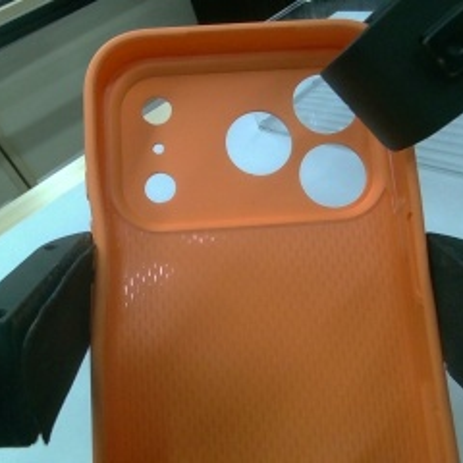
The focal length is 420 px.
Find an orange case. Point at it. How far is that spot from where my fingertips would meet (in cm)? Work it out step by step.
Where the fingertips would meet: at (252, 259), depth ≈ 11.4 cm
Orange case: at (265, 350), depth ≈ 8.8 cm
Ahead = object depth − fingertip depth = 8.8 − 11.4 = -2.6 cm
Right of the fingertips ≈ 0.1 cm
Down from the fingertips ≈ 1.7 cm
Total distance = √(ahead² + right² + down²) = √((-2.6)² + 0.1² + 1.7²) = 3.1 cm
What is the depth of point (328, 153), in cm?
30.4
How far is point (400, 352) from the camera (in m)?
0.087
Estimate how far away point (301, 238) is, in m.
0.092
